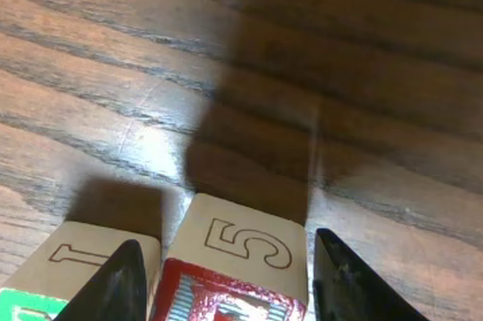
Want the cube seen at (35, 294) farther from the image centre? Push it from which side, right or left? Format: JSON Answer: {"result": "right"}
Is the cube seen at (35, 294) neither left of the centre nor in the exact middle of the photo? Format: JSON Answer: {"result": "no"}
